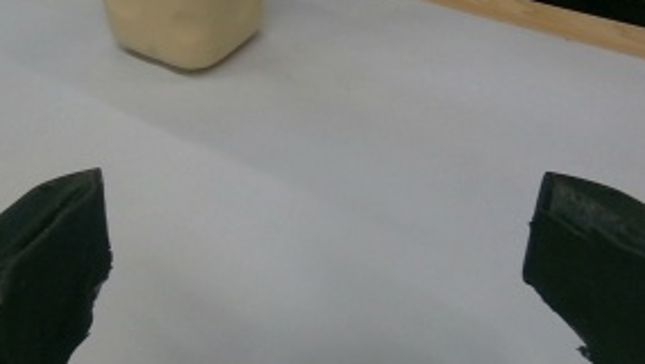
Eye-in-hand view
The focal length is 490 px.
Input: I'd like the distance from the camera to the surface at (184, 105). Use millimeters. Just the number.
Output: 277
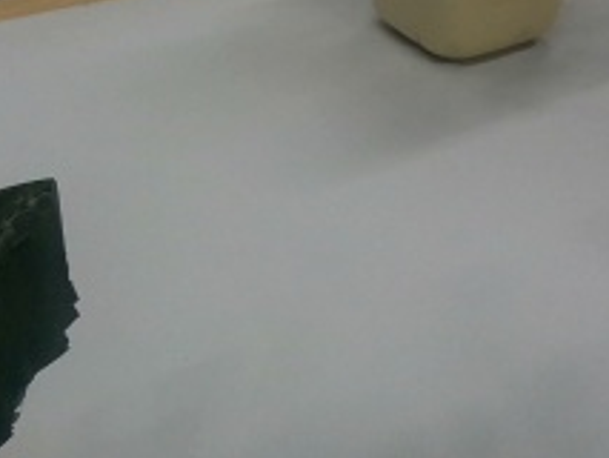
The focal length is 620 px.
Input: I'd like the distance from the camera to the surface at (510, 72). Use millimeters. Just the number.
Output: 312
